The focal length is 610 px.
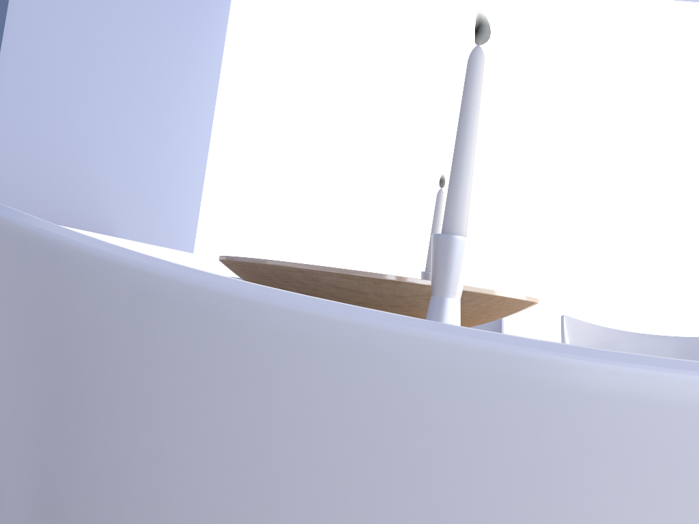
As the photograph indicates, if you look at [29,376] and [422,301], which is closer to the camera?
[29,376]

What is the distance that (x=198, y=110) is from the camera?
3.43 m

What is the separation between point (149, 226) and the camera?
118 inches

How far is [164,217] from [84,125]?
88cm

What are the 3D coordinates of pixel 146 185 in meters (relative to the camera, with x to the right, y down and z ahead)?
(-0.98, -0.37, 2.92)

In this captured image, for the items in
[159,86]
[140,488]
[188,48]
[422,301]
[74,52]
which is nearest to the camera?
[140,488]

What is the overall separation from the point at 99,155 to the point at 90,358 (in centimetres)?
251

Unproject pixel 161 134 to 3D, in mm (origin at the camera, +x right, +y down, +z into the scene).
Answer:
(-933, -632, 3005)

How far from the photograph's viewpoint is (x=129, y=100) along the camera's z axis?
265 centimetres

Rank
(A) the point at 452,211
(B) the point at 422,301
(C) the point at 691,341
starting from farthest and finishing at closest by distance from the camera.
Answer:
(C) the point at 691,341, (B) the point at 422,301, (A) the point at 452,211

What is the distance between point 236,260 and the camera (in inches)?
31.9

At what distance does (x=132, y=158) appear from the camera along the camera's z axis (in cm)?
275

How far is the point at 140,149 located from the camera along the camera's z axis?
9.21 feet

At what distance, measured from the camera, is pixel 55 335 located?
0.20m

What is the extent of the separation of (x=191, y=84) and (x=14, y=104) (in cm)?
144

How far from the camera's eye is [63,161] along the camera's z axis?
2234 mm

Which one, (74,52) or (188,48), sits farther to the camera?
(188,48)

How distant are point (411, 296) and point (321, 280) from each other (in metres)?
0.11

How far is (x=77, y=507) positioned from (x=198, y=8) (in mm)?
3446

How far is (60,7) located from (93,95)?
0.36 meters

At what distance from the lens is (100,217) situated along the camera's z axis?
2541mm

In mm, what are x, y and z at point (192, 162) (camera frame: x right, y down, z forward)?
(-894, -564, 3439)

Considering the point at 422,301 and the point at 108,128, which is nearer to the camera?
the point at 422,301
